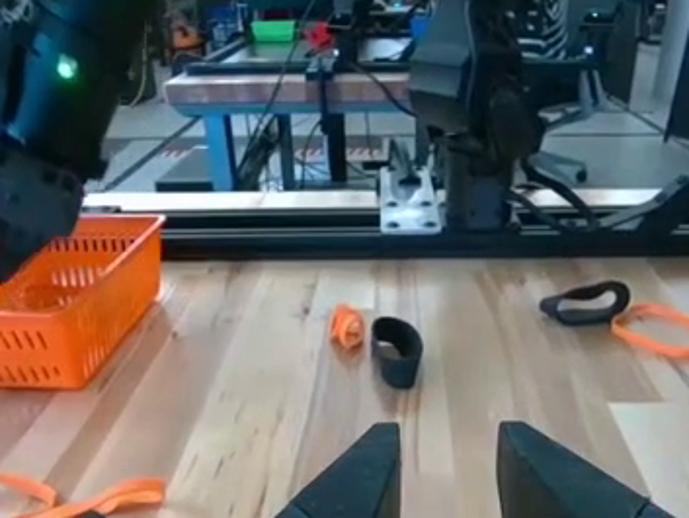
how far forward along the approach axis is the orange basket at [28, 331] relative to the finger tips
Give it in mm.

218mm

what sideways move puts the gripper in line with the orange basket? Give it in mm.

left: 207mm

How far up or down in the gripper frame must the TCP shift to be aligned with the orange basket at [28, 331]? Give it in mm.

down: 52mm

